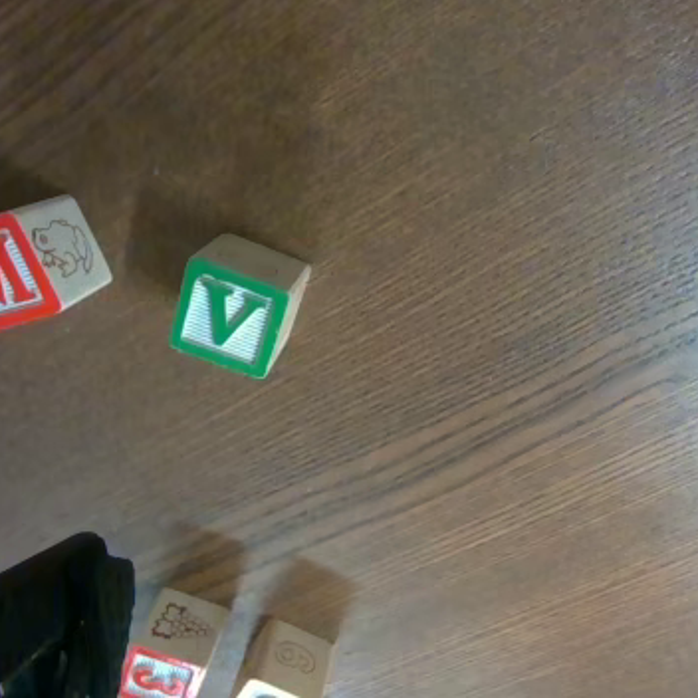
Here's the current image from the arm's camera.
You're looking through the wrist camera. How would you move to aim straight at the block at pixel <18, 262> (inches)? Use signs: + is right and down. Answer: [-4.5, -0.7]
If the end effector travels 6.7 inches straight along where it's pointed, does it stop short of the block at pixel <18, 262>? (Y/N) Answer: N
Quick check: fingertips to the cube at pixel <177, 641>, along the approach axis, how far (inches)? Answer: 4.1
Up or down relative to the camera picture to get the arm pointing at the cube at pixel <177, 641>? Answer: down
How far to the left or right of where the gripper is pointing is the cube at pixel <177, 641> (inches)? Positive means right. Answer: -3.8
